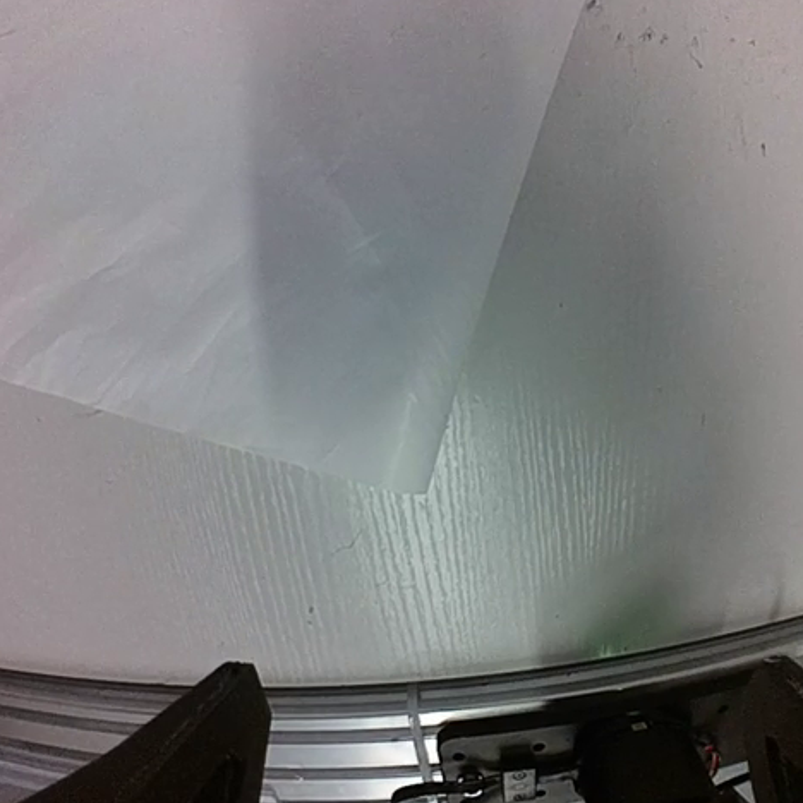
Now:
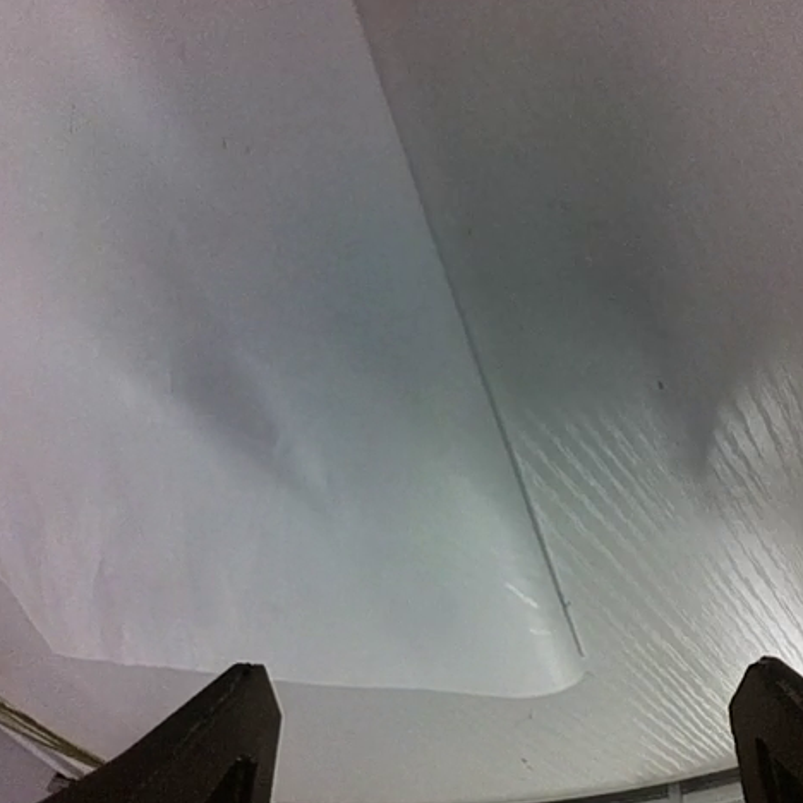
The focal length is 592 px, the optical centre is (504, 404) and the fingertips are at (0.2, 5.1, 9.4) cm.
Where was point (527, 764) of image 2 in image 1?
[312, 616]
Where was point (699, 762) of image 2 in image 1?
[444, 662]
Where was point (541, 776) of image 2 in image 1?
[313, 640]
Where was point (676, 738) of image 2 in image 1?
[443, 615]
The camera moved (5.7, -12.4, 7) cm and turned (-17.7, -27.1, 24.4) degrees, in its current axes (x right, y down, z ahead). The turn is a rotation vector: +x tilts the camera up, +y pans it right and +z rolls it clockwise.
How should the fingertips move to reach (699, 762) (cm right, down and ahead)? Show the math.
Match in image 1: (444, 662)
Lens distortion: too large to triangulate
Depth by eye ≈ 19.0 cm
Right of the camera ≈ 7.5 cm
Down from the camera ≈ 13.7 cm
Offset = (right, down, depth) - fingertips = (7.5, 13.7, 19.0) - (0.2, 5.1, 9.4) = (7.3, 8.6, 9.6) cm
Would closing now pinch that exact spot? no
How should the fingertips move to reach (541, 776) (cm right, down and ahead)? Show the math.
Match in image 1: (313, 640)
Lens distortion: too large to triangulate
Depth by eye ≈ 21.0 cm
Right of the camera ≈ 1.5 cm
Down from the camera ≈ 15.3 cm
Offset = (right, down, depth) - fingertips = (1.5, 15.3, 21.0) - (0.2, 5.1, 9.4) = (1.3, 10.2, 11.6) cm
Would closing now pinch that exact spot? no
